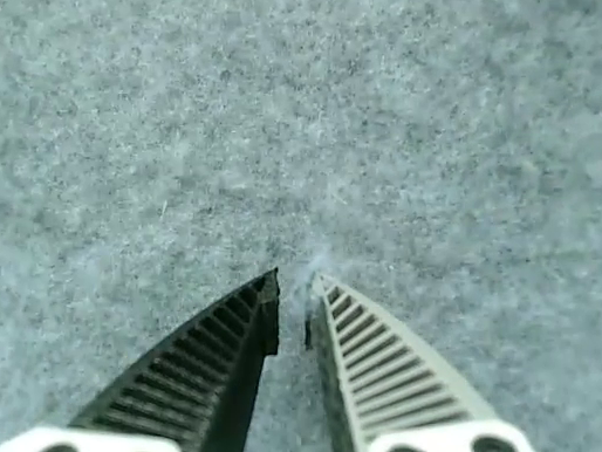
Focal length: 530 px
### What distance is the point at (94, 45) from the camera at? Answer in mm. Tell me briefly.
142 millimetres, roughly.

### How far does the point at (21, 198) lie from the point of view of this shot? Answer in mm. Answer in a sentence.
The camera is 146 millimetres from the point at (21, 198).

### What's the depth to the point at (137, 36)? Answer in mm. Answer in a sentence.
That's 140 millimetres.

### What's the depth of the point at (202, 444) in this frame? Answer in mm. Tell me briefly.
Estimated at 83 millimetres.

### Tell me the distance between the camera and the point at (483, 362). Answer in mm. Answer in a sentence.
That's 125 millimetres.

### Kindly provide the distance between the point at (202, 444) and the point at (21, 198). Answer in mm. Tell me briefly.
Looks like 97 millimetres.

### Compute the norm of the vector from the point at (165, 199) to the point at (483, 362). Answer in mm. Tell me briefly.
Looks like 88 millimetres.

